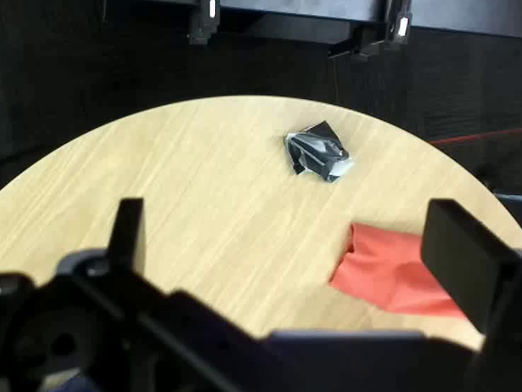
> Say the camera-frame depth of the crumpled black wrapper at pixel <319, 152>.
61.0 cm.
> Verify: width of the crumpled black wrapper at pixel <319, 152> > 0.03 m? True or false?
True.
